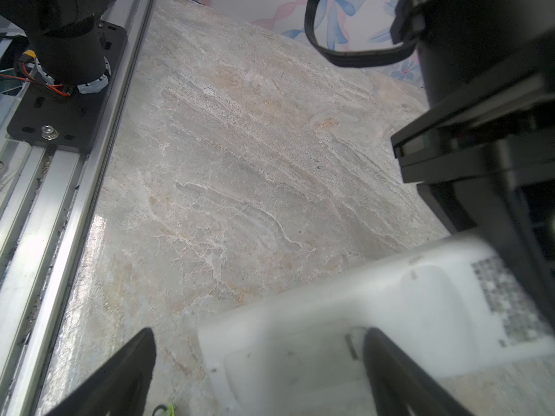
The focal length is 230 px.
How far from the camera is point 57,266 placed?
19.0 cm

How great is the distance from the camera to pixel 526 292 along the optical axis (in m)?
0.091

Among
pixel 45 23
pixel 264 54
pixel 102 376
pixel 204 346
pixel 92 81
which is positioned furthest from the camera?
pixel 264 54

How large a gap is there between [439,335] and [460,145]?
69mm

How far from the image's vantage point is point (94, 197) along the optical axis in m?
0.225

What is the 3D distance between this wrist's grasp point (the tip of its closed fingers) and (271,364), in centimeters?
1.6

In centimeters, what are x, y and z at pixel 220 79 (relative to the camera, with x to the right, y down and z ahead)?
(-9.2, -18.9, 36.1)

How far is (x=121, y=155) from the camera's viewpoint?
25.1cm

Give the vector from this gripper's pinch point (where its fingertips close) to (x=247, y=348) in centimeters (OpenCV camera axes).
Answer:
(-0.5, 0.8, 0.9)

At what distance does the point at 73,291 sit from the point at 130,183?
10.8 centimetres

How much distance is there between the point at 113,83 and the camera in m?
0.284

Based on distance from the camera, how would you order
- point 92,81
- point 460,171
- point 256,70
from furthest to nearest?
1. point 256,70
2. point 92,81
3. point 460,171

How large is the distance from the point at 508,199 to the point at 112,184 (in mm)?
292

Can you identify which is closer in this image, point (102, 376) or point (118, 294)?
point (102, 376)

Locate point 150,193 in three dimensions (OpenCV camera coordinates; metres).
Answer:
(-0.141, -0.015, 0.247)

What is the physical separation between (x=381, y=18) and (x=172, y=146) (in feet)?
1.835

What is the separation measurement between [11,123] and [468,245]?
36.8cm

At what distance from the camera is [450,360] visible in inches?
3.79

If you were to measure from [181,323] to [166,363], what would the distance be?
0.101ft

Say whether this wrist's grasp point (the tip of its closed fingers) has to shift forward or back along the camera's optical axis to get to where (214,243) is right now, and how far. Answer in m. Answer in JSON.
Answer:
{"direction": "forward", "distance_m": 0.160}

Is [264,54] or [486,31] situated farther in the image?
[264,54]

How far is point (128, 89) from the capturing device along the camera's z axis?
0.949 ft

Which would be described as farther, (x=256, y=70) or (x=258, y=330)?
(x=256, y=70)

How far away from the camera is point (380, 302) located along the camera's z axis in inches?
3.87

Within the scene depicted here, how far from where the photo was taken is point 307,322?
0.101 meters

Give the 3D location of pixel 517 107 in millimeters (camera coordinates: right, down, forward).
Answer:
(69, -27, 73)

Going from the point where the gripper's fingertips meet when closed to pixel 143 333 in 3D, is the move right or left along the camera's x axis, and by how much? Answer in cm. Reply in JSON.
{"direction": "left", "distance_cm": 4.4}
